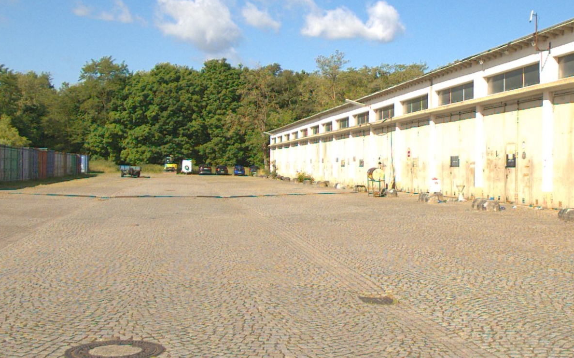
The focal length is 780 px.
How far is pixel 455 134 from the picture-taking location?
113 feet

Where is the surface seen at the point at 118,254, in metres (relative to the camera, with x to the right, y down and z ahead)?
(-2.86, 1.23, 13.44)

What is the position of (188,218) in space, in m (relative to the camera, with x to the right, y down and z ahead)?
(-2.82, 1.09, 22.55)

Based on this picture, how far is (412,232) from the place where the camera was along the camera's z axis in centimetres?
1748

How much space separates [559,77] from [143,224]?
46.6 ft

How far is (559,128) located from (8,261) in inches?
715

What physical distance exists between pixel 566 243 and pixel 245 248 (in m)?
6.18

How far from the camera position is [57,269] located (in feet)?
38.6

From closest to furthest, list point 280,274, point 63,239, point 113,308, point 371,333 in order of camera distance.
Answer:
point 371,333, point 113,308, point 280,274, point 63,239

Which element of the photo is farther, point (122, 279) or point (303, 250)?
point (303, 250)

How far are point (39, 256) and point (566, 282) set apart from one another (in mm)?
8567

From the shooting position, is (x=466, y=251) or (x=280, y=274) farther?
(x=466, y=251)

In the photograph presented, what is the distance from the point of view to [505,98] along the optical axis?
28784mm

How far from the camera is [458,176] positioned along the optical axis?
34.2 m

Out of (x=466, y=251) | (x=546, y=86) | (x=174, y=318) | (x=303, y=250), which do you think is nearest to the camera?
(x=174, y=318)

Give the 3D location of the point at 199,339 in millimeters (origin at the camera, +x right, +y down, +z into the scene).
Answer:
(-762, 1341, 6898)

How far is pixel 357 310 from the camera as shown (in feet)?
28.2

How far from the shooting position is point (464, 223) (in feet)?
64.6

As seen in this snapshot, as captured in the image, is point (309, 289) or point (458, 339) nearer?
point (458, 339)

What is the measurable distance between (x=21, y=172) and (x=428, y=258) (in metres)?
52.4

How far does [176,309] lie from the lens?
8214mm

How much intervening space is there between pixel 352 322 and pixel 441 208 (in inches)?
729

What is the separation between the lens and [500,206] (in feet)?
81.1
